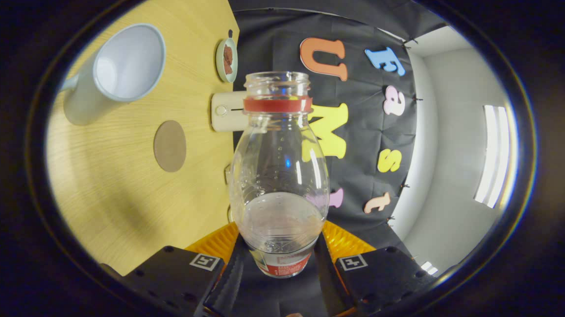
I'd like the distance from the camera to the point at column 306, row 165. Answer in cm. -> 8.3
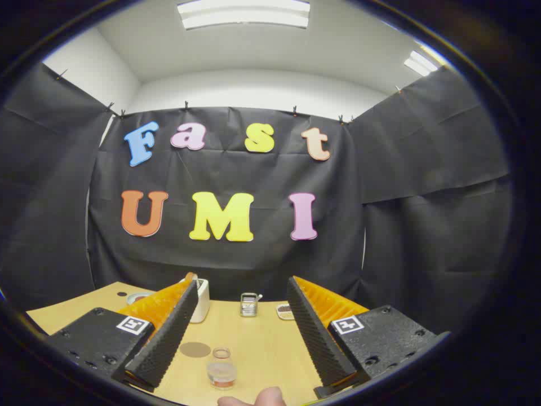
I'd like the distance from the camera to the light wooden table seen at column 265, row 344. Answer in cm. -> 42.6
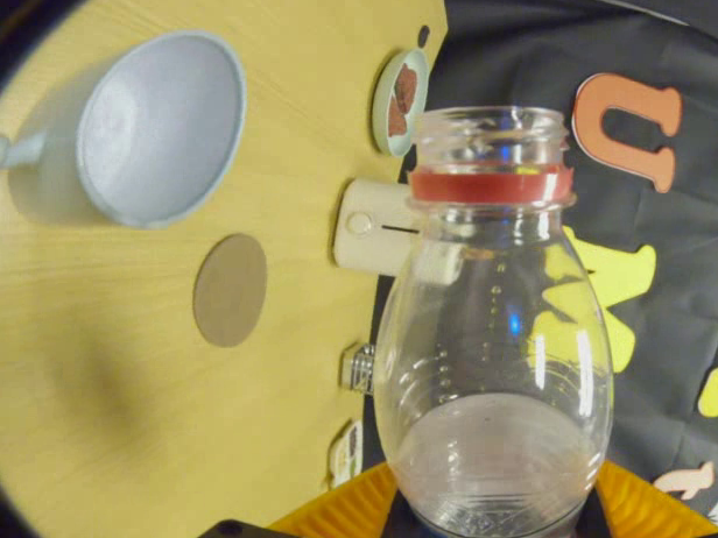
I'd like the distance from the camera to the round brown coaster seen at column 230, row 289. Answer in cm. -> 33.4
